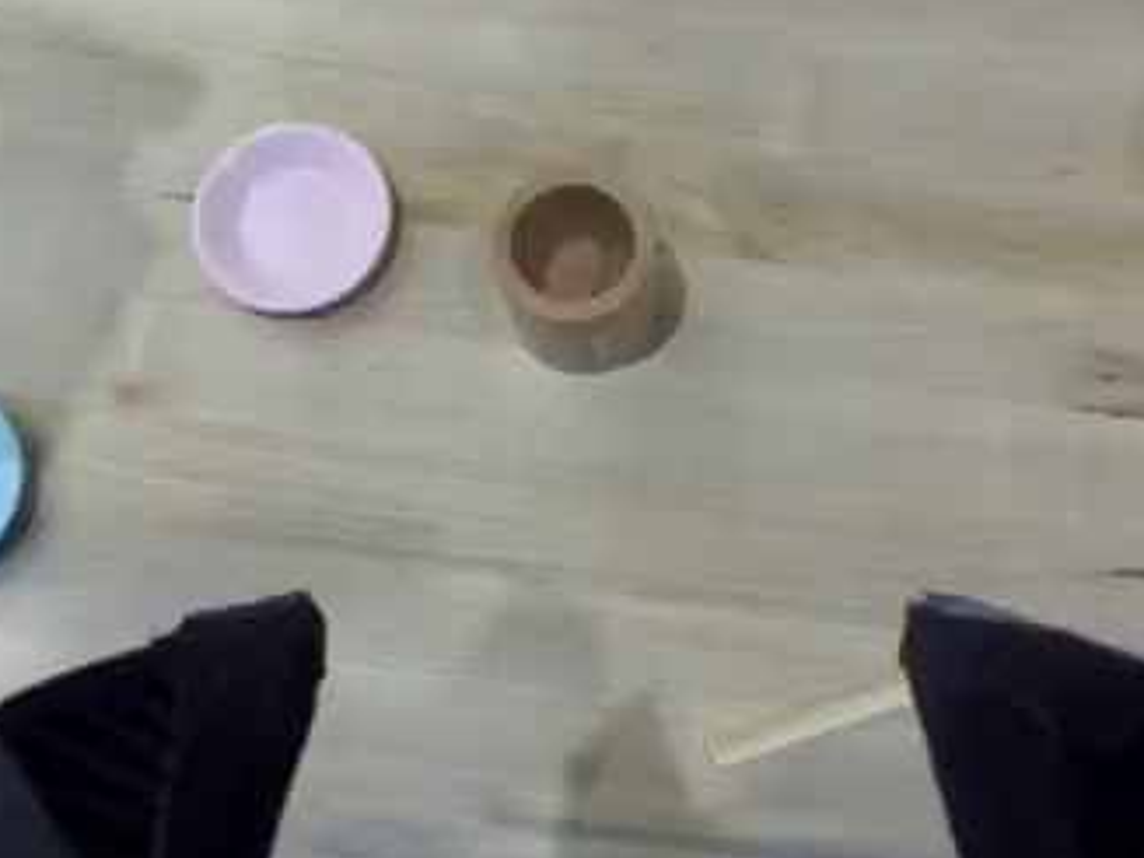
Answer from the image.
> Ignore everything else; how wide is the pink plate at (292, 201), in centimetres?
8.0
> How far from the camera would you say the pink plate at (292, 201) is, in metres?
0.508
